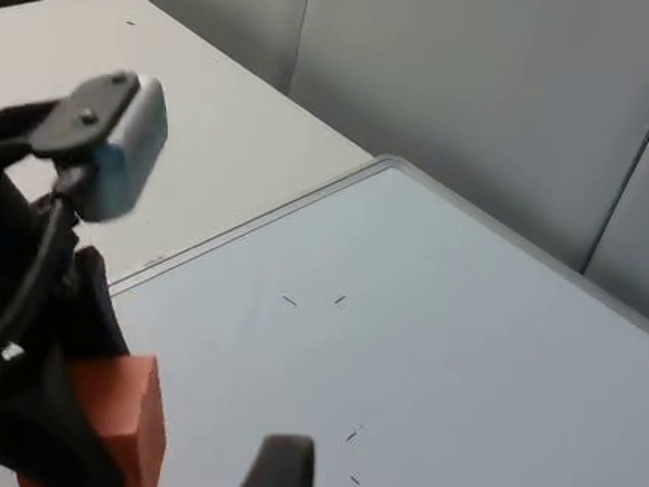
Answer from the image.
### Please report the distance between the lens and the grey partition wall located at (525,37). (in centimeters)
83.1 centimeters

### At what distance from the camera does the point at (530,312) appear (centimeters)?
78.5 centimeters

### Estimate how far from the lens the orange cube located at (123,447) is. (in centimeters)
37.2 centimeters

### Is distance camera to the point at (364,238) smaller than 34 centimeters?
no

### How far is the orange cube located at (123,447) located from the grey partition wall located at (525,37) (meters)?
0.586 meters

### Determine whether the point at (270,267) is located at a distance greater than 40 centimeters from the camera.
yes

